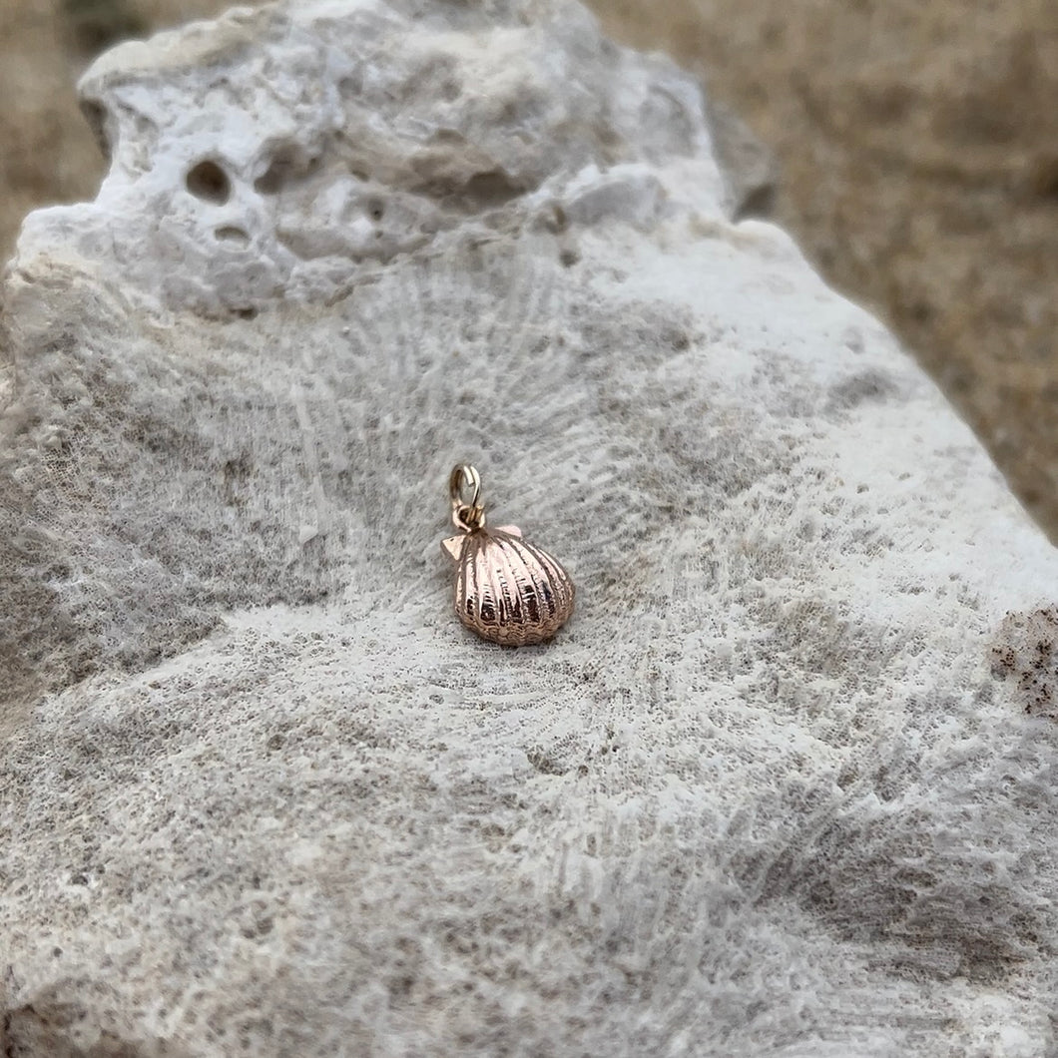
width (the rose gold shell charm located at x=503, y=575) = 0.8 centimetres.
depth to the rose gold shell charm located at x=503, y=575 = 13.7 centimetres.
